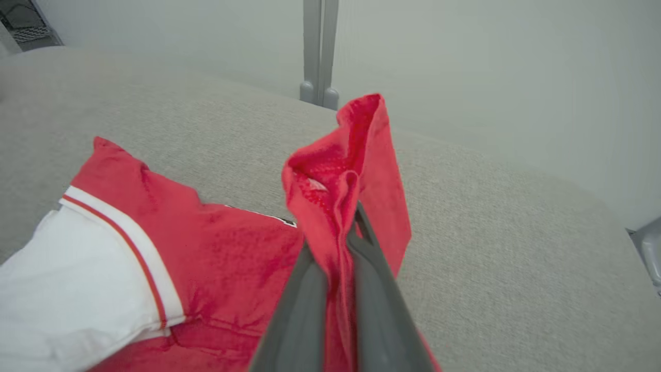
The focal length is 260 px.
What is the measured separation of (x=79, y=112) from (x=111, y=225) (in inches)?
9.28

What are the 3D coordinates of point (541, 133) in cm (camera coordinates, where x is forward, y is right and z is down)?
(57.9, 49.2, -12.2)

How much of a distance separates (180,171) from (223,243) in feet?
0.391

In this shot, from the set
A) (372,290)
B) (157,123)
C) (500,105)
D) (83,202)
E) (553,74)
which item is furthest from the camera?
(500,105)

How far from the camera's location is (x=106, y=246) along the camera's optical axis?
7.43 inches

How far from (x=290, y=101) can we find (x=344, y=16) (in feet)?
0.955

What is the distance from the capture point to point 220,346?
170 millimetres

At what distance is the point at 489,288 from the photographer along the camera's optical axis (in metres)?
0.226

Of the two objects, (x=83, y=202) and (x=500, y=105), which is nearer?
(x=83, y=202)

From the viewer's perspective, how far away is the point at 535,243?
0.868ft

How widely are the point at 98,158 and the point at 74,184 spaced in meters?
0.029

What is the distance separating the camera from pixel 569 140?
0.567 metres

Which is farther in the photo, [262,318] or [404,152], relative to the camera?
[404,152]

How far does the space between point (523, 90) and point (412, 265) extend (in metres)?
0.529

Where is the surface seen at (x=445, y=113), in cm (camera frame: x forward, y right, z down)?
(62.3, 28.4, -17.8)

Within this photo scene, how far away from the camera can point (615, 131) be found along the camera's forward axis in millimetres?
519

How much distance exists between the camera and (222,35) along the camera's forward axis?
670 mm

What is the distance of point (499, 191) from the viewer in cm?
30.9

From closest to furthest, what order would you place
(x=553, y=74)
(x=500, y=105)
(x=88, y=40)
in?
(x=553, y=74) < (x=500, y=105) < (x=88, y=40)

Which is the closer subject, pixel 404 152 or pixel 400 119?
pixel 404 152

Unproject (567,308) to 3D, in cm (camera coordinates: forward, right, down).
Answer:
(22.3, 21.7, 11.3)

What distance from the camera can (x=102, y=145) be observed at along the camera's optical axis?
23.5 cm

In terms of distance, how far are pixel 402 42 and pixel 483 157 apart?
1.094 ft
